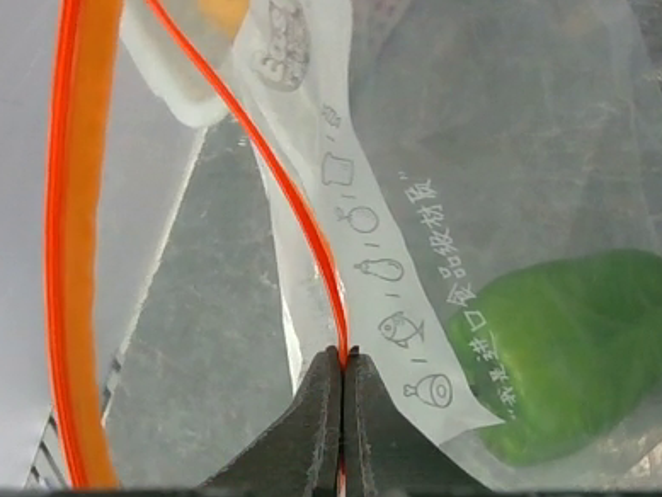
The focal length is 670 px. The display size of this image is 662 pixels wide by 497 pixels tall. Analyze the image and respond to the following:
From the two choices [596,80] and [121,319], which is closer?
[596,80]

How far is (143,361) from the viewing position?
55.1 centimetres

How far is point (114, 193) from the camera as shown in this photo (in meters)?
0.57

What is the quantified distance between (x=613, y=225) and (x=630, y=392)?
8.3 centimetres

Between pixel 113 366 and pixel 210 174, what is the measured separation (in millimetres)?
205

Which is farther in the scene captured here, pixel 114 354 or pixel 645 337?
pixel 114 354

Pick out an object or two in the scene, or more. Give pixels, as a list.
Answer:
- green pepper (579, 349)

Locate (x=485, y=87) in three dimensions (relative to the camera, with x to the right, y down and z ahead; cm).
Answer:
(8.2, -8.4, 35.0)

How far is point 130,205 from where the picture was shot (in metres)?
0.57

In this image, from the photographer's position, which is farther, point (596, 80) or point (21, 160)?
point (21, 160)

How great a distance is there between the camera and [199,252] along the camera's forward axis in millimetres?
517

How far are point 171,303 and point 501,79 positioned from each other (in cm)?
31.5

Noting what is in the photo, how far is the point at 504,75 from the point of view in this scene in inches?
13.65

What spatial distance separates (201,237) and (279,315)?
0.11 meters

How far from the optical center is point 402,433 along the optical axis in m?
0.10

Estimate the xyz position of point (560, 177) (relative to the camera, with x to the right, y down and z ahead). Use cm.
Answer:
(11.1, -3.4, 31.9)

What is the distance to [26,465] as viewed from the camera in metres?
0.66

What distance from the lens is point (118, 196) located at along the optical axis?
0.57 metres
